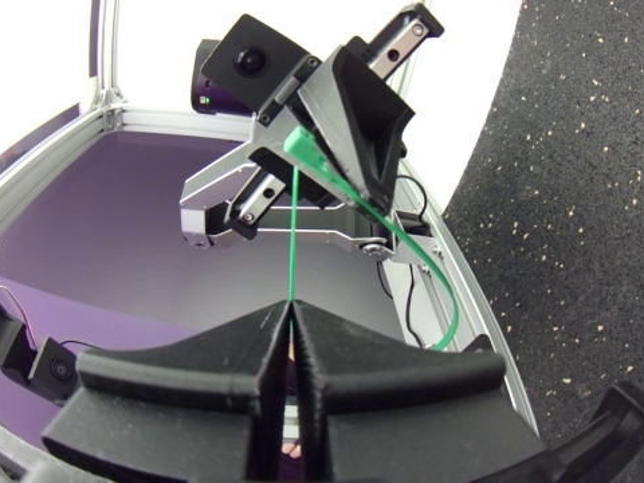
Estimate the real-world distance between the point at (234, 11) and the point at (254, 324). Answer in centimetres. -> 74.5 centimetres
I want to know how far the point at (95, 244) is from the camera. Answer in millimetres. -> 1314 millimetres
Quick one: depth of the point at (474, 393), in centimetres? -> 4.1 centimetres
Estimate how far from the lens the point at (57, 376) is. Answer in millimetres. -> 158 millimetres
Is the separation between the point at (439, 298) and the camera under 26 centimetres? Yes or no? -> no
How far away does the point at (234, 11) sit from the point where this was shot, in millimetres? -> 538 millimetres
